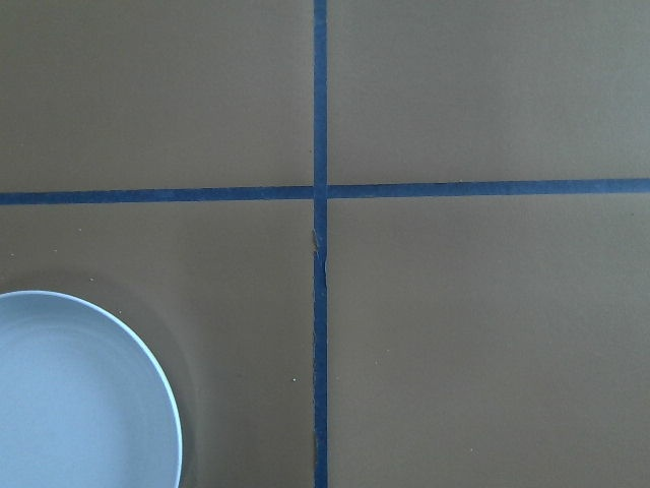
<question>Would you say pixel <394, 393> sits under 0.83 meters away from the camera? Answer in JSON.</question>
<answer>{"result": true}</answer>
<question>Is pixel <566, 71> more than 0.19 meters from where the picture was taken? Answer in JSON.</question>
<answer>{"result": true}</answer>
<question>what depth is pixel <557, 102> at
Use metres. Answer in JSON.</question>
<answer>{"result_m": 0.344}</answer>
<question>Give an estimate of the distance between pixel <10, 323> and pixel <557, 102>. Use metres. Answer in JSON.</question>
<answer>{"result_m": 0.446}</answer>
